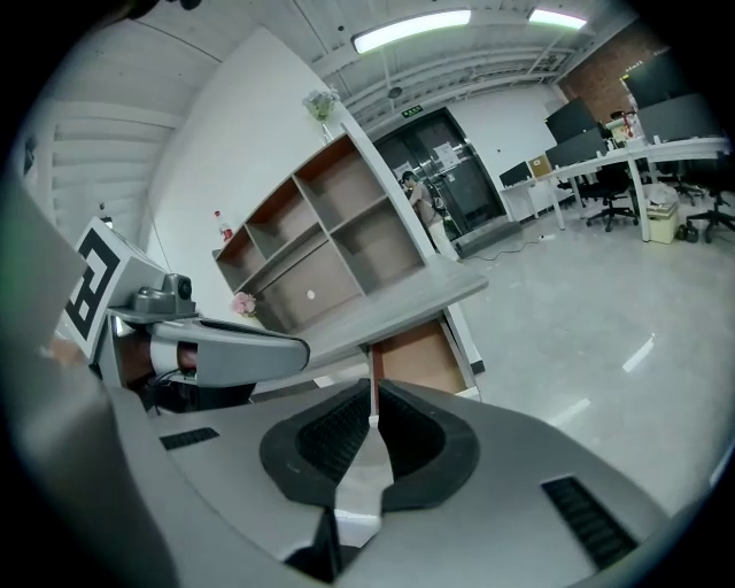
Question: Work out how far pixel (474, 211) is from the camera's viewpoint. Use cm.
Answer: 277.0 cm

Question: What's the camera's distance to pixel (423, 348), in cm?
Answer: 39.2 cm

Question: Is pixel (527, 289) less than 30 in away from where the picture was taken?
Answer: nope

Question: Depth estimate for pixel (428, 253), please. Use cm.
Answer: 61.0 cm

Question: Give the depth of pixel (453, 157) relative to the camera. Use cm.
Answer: 253.0 cm

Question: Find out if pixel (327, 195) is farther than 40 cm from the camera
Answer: yep

